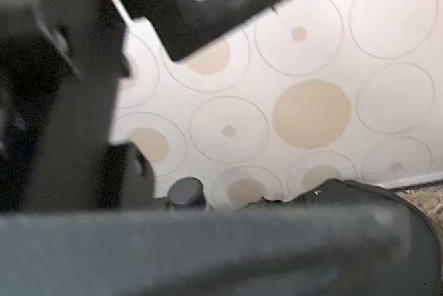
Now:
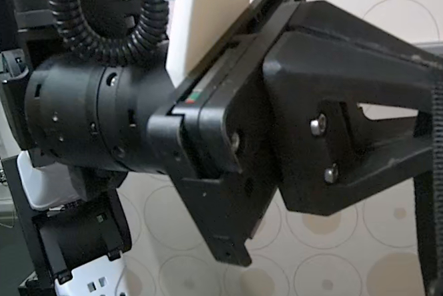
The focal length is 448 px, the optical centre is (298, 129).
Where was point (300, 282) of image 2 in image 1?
[198, 134]
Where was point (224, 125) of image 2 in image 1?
moved
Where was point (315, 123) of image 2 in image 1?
moved
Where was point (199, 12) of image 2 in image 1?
moved
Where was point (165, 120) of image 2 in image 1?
moved
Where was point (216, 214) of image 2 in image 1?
moved
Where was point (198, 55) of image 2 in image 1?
moved
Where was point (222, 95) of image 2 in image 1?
moved
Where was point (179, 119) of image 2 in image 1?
moved
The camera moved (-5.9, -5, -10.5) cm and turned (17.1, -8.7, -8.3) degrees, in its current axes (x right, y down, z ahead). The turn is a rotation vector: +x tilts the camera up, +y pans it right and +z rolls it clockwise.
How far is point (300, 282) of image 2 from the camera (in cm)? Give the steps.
Same point in image 1: (198, 134)
Lens distortion: small, but non-square pixels can throw off triangulation
Estimated depth ≈ 68.4 cm
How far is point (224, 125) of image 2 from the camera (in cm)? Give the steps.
Same point in image 1: it moved, so can't triangulate
Estimated depth ≈ 12.8 cm
